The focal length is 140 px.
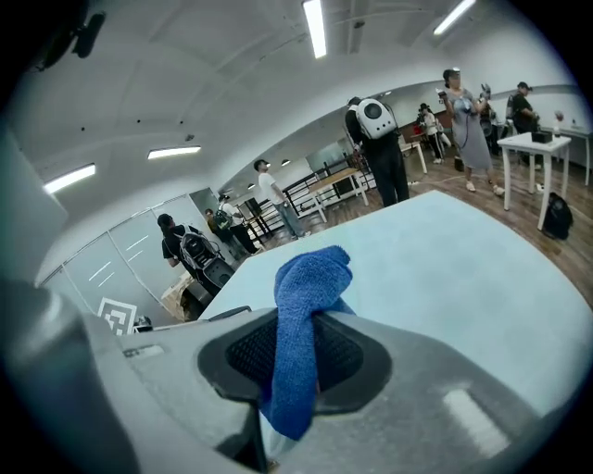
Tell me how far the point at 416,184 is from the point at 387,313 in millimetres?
3146

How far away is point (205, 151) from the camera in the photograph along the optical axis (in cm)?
335.5

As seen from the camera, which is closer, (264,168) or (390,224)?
(390,224)

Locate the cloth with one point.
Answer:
(301, 324)

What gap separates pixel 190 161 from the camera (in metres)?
3.14

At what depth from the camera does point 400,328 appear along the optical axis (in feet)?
0.63

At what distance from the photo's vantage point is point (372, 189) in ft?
10.33

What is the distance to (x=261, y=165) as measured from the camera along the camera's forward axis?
2292 millimetres

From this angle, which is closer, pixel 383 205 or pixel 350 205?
pixel 383 205

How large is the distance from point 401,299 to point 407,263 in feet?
0.36

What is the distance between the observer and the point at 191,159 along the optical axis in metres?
3.15

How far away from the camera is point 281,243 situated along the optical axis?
3083 mm

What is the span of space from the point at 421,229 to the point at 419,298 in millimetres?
259

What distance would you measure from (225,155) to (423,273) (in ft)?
15.34

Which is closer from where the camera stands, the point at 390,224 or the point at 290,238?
the point at 390,224

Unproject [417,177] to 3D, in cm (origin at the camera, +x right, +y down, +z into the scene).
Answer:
(267.3, -138.1, 243.7)

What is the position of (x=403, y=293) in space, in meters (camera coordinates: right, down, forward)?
(0.223, 0.116, 0.246)

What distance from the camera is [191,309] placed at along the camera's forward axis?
1.97 metres
